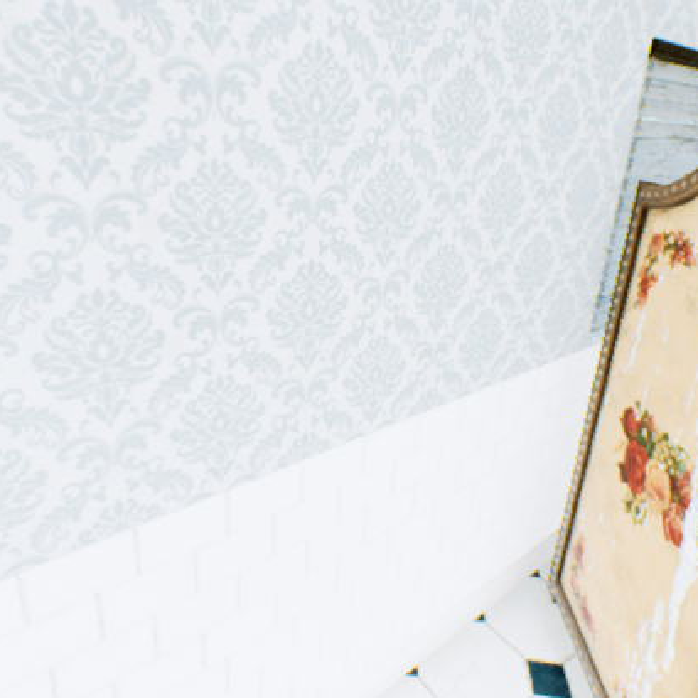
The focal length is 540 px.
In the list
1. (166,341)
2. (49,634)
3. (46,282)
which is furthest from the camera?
(49,634)

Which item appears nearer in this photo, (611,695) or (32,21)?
(32,21)

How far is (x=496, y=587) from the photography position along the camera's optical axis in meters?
2.52

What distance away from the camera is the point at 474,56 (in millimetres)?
1318

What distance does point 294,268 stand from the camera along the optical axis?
3.98 feet

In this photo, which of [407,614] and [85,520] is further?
[407,614]

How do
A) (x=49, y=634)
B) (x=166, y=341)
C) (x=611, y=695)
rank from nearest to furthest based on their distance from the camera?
(x=166, y=341)
(x=49, y=634)
(x=611, y=695)

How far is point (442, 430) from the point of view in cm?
183

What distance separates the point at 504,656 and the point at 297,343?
1.78 metres

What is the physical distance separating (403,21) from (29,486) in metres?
1.23

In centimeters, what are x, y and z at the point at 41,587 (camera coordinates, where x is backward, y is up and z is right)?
(-112, -46, -61)

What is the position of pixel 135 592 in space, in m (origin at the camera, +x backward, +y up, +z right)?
(-1.27, -0.54, -0.48)

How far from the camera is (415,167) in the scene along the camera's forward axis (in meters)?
1.33

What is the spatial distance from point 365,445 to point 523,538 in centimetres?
134

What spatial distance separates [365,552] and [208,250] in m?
1.16

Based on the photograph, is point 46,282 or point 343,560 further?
point 343,560

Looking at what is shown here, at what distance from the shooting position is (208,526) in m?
1.34

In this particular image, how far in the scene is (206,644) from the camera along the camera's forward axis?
1481mm

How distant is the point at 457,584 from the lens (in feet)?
7.50

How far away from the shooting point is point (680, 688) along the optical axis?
1.65 meters

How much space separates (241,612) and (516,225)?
1380mm

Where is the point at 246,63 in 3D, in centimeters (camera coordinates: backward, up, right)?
(-97, 54, -19)

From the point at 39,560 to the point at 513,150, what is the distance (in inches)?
60.8
